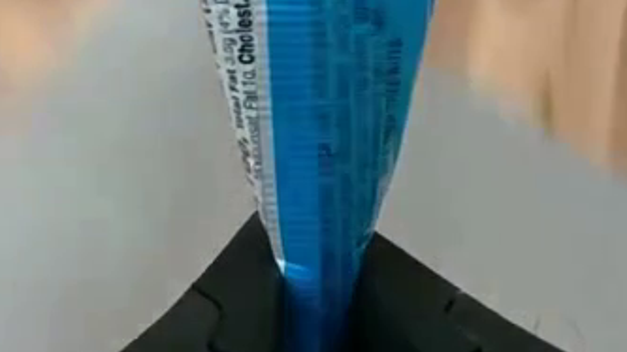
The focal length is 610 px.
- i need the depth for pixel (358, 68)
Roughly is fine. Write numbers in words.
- Seventy millimetres
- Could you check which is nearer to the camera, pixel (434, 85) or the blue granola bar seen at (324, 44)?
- The blue granola bar seen at (324, 44)
